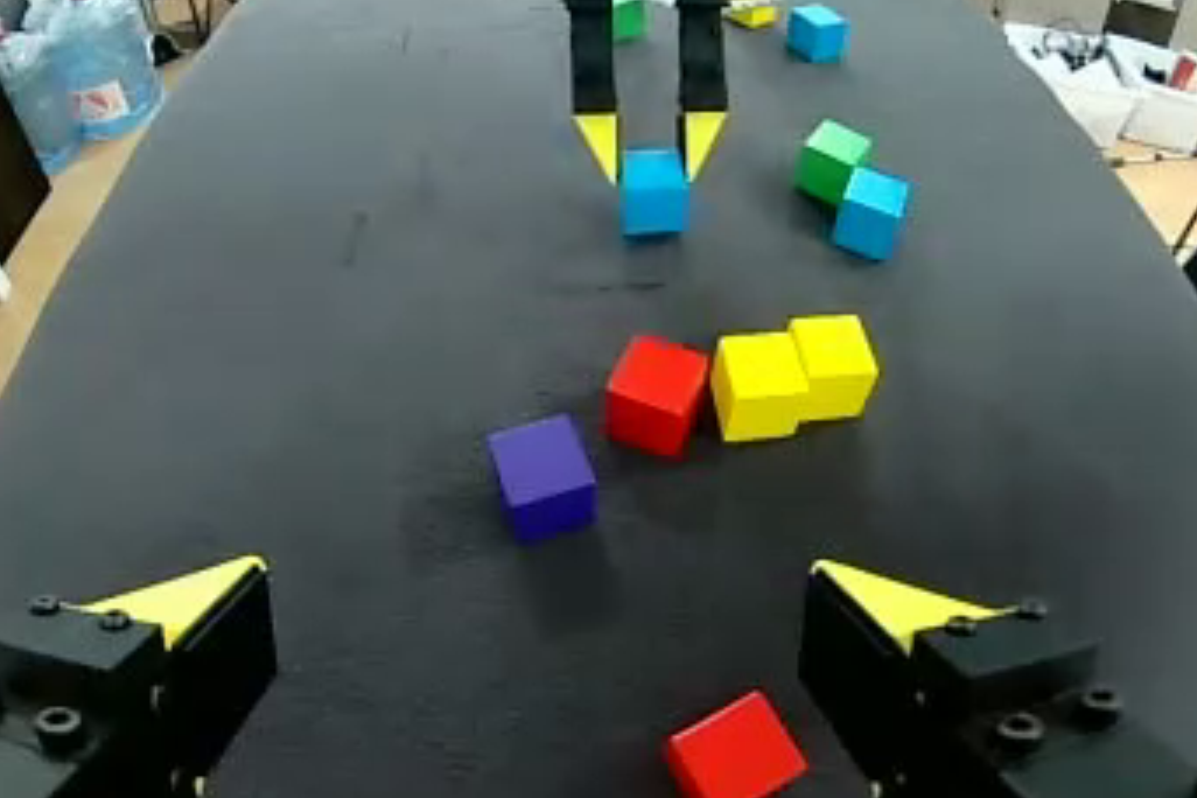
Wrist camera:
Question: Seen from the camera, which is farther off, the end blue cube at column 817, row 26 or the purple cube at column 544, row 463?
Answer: end blue cube

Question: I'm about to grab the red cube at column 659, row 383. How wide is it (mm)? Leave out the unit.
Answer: 33

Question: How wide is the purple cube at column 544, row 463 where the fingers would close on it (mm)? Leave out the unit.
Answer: 31

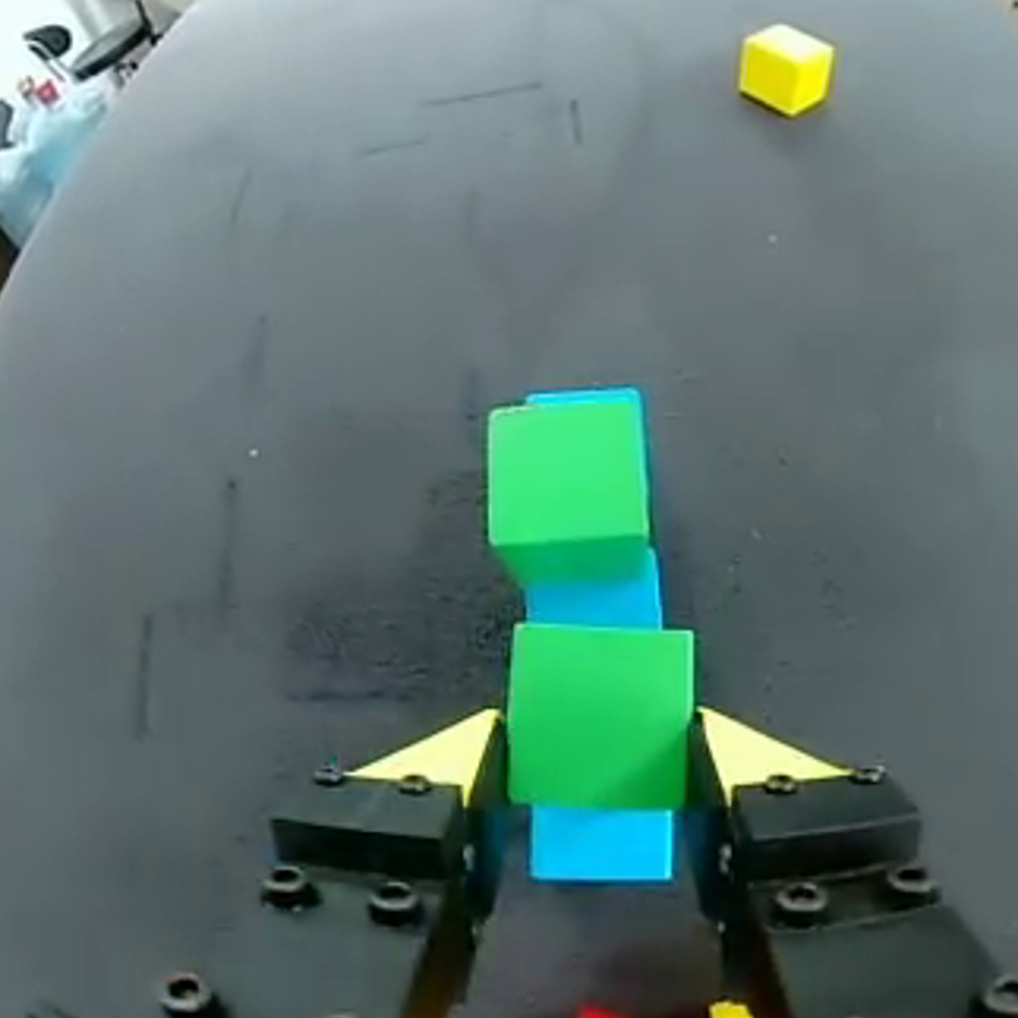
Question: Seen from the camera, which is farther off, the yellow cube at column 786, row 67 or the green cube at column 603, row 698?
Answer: yellow cube

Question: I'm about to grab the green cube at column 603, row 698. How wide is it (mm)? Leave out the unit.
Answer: 31

